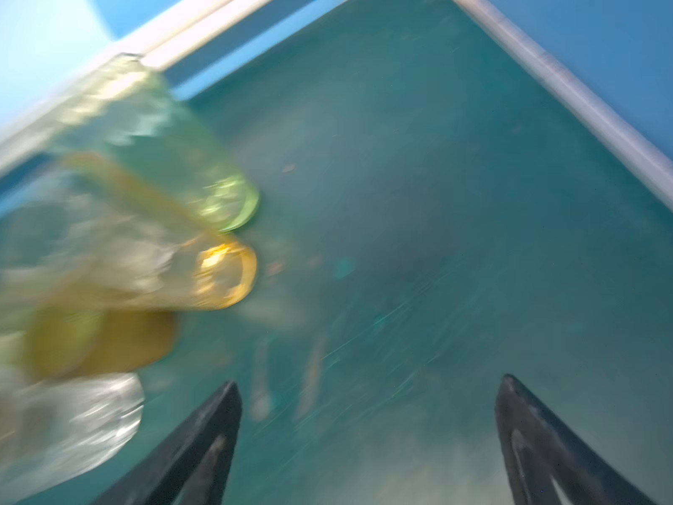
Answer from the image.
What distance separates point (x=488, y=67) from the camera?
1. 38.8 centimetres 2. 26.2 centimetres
2.
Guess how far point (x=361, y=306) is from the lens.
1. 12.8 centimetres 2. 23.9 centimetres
2.
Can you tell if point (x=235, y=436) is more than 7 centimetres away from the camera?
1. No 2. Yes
2.
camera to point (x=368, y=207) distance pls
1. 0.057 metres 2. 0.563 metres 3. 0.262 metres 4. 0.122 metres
3.
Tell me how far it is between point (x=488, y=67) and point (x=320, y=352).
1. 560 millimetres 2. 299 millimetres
2.
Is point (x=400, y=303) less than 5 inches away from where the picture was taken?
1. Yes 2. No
2.
